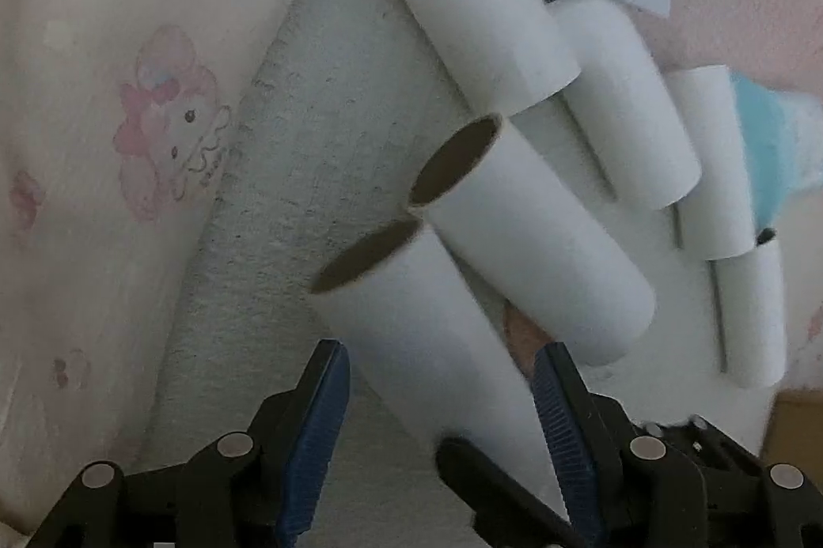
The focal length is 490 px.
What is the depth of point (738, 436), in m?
0.310
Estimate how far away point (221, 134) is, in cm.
12.4
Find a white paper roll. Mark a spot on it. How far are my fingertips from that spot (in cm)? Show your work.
Where the fingertips would meet: pixel (448, 355), depth ~ 13.1 cm
White paper roll: pixel (496, 201), depth ~ 14.6 cm
Ahead = object depth - fingertip depth = 14.6 - 13.1 = 1.5 cm
Right of the fingertips ~ 1.4 cm
Down from the fingertips ~ -4.3 cm
Distance = sqrt(ahead**2 + right**2 + down**2) = sqrt(1.5**2 + 1.4**2 + (-4.3)**2) = 4.8 cm
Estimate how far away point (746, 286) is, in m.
0.255
